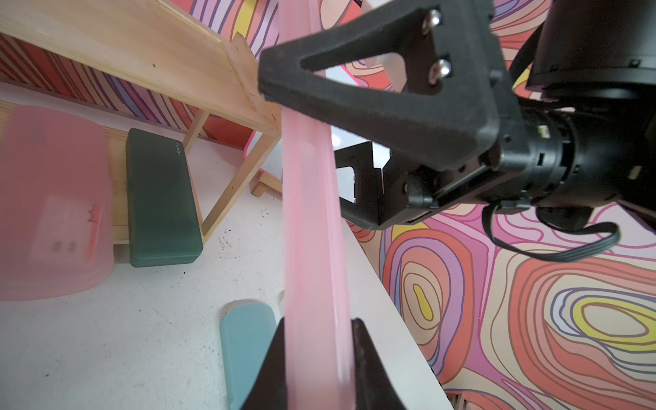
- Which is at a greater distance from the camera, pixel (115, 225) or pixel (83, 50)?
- pixel (115, 225)
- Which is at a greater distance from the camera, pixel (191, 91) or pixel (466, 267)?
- pixel (466, 267)
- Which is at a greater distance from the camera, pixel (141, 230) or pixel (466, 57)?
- pixel (141, 230)
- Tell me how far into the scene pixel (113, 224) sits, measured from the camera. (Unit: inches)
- about 9.9 in
